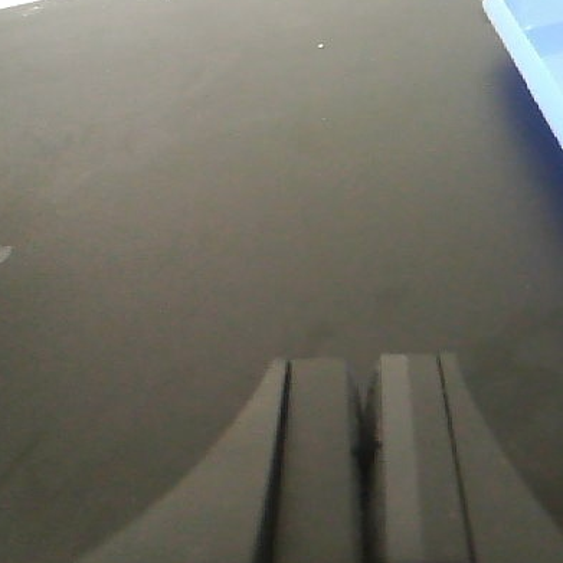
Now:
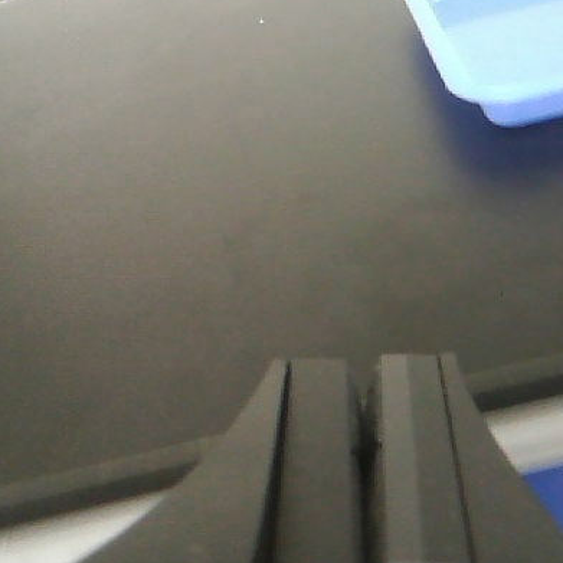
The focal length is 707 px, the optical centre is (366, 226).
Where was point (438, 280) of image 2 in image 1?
out of view
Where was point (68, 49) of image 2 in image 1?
[102, 70]
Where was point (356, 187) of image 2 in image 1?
[448, 286]
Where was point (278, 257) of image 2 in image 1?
hidden
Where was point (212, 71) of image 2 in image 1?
[264, 107]
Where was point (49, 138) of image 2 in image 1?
[76, 187]
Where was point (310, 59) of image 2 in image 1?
[379, 98]
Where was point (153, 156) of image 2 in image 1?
[195, 220]
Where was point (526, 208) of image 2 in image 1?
out of view
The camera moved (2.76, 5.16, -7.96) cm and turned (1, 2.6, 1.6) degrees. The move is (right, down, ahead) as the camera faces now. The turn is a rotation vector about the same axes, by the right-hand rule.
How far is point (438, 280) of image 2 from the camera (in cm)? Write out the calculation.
In image 1: out of view, so can't triangulate
Depth by eye ~ 31.8 cm
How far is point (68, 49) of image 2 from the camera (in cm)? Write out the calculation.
In image 1: (102, 70)
Lens distortion: small
Without the rotation = (102, 70) rotated by (-1, -2.6, -1.6) degrees = (62, 88)
Shift in y = 88 - 49 = 39 px
Pixels from centre = 88 - 226 = -138 px
Depth = (focal length * move down - pixels from centre * move ahead) / shift = (707 * 5.16 - (-138) * (-7.96)) / 39 = (3648.12 - 1098.48) / 39 = 2549.64 / 39 = 65.4 cm
